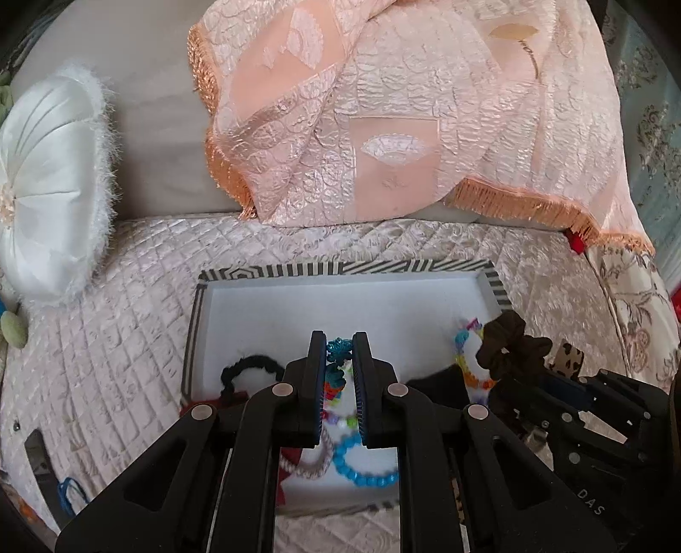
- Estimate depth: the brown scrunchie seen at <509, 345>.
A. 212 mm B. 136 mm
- B
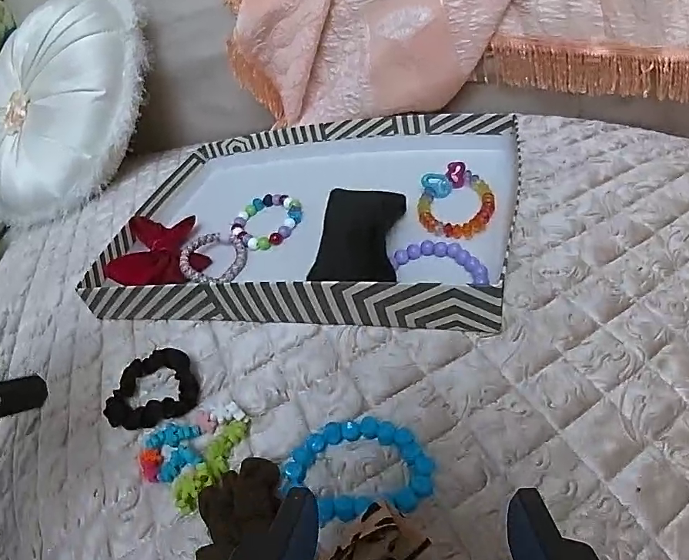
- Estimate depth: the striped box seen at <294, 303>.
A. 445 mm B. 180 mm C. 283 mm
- C
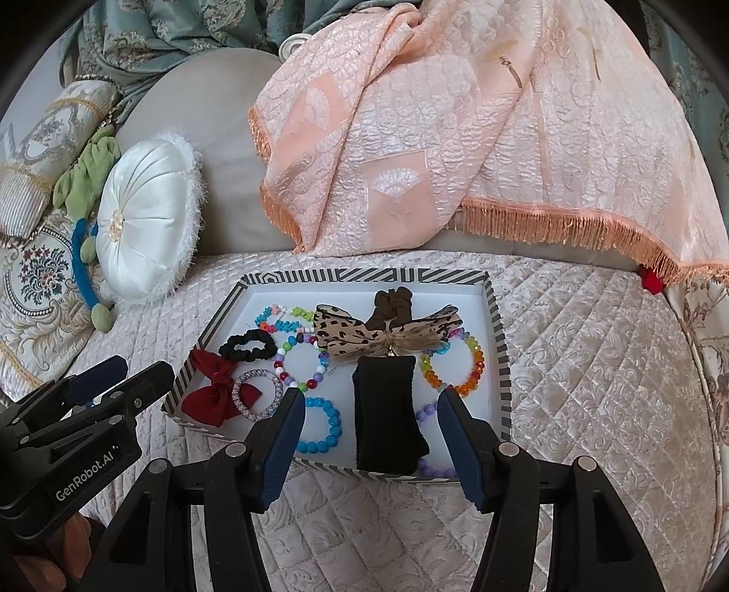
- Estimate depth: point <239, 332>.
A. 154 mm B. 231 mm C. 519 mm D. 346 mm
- D
